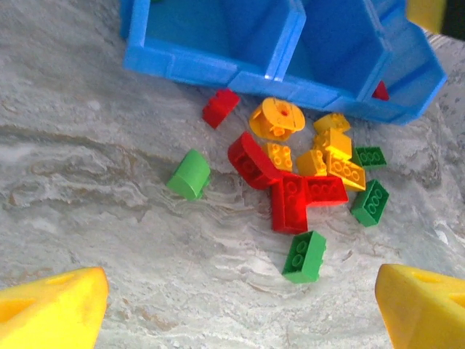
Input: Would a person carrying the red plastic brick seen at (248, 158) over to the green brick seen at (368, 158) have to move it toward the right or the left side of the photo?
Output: right
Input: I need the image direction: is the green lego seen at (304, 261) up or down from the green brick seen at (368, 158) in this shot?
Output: down
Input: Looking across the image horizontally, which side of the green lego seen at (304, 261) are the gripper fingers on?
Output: left
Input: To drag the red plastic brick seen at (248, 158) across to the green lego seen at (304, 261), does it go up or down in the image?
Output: down
